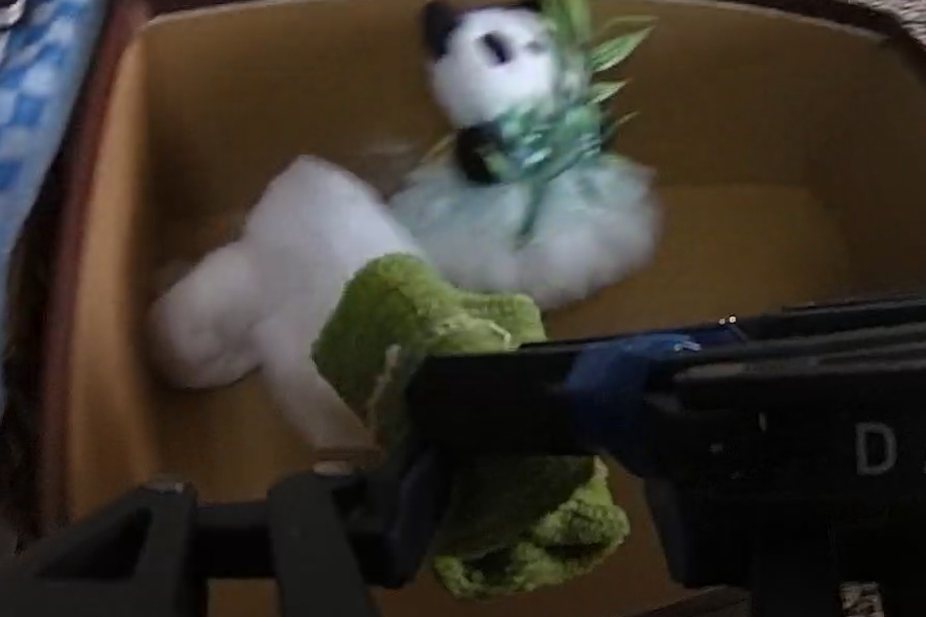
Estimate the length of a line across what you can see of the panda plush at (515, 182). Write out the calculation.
Physical span: about 10.4 cm
Opposite edges: (422, 19), (581, 297)
Span in pixels = sqrt((581 - 422)^2 + (297 - 19)^2) = 320 px
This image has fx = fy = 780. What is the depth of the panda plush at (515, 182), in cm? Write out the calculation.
Distance from the camera = focal length * physical span / span in pixels = 780 * 10.4 / 320 = 25.4 cm
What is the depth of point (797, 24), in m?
0.32
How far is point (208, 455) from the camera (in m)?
0.23
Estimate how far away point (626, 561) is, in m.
0.25
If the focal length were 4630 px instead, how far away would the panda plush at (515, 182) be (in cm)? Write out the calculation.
Distance from the camera = focal length * physical span / span in pixels = 4630 * 10.4 / 320 = 150.5 cm
